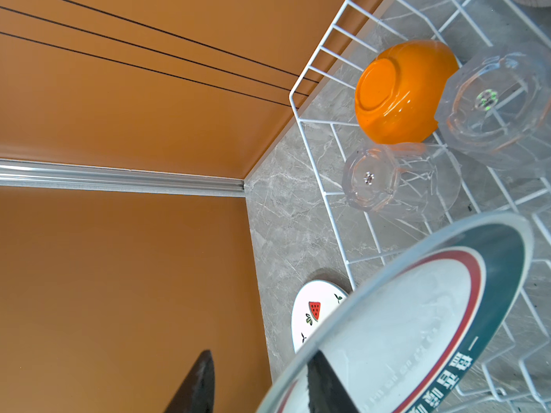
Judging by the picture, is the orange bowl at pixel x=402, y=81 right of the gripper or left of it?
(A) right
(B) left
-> (A) right
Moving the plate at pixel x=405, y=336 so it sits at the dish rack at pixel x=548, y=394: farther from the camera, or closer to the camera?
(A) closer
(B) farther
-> (B) farther
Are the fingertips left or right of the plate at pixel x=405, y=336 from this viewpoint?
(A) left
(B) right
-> (A) left
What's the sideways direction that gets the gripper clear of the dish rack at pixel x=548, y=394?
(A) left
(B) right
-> (A) left
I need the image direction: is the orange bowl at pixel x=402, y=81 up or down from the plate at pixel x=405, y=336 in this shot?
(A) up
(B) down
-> (A) up
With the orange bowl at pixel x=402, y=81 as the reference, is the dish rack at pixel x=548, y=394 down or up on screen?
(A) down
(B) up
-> (A) down
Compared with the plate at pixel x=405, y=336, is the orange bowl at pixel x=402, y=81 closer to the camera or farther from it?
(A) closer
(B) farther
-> (B) farther
